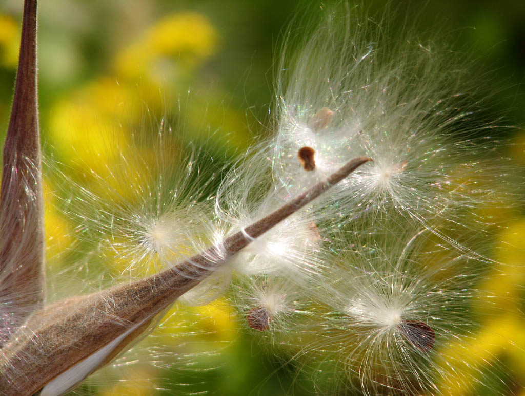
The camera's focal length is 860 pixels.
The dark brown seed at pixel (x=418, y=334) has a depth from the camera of 135 mm.
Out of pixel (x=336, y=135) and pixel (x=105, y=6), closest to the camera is pixel (x=336, y=135).
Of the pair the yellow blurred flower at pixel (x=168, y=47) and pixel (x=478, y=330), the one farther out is the yellow blurred flower at pixel (x=168, y=47).
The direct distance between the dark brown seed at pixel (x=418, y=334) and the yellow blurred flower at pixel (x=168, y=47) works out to 91 mm.
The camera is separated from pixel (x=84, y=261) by 136 mm.
